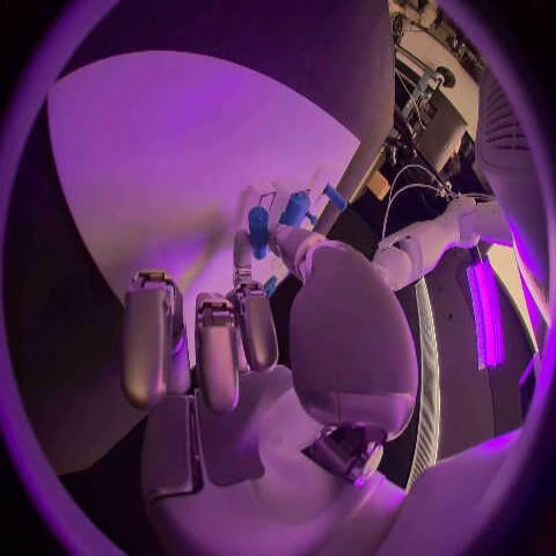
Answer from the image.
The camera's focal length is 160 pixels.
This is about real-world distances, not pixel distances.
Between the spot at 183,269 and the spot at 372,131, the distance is 427 millimetres.
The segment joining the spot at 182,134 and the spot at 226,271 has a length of 125 millimetres.
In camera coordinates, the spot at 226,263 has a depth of 158 millimetres.
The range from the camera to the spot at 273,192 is 120 millimetres.
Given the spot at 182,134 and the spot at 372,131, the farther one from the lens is the spot at 372,131.
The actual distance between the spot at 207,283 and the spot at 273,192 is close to 96 millimetres.
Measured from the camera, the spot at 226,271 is 168 millimetres away.
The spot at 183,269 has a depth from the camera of 110 millimetres.
